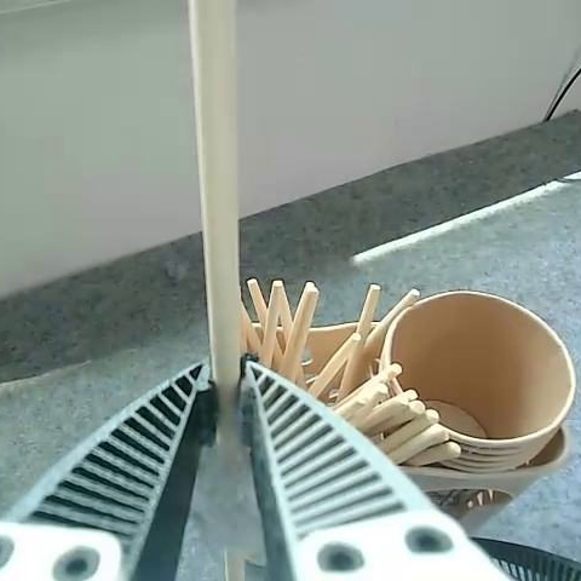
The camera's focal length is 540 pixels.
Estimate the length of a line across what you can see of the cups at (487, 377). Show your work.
Real size ≈ 7.5 cm
Edge pixels: (441, 294), (532, 458)
Apparent size = sqrt((532 - 441)^2 + (458 - 294)^2) = 188 px
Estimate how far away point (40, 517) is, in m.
0.083
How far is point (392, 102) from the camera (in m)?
0.530
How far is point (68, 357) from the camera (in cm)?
45.3
